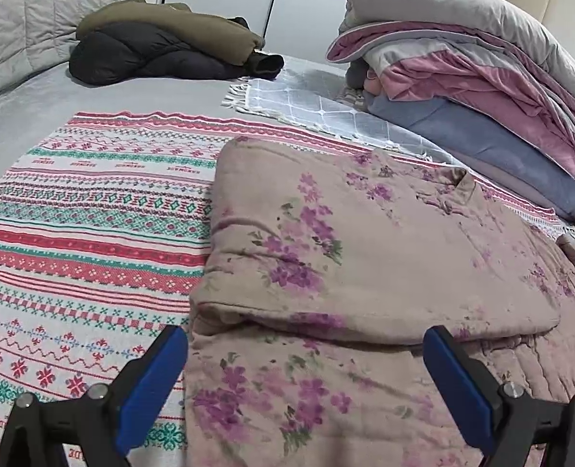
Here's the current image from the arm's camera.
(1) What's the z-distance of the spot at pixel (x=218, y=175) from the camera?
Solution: 9.4 inches from the camera.
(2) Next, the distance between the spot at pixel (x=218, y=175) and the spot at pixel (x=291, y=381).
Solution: Estimated: 6.7 inches.
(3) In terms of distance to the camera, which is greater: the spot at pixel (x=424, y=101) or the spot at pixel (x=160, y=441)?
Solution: The spot at pixel (x=424, y=101) is the farther one.
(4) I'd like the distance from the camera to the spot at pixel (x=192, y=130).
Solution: 15.1 inches from the camera.
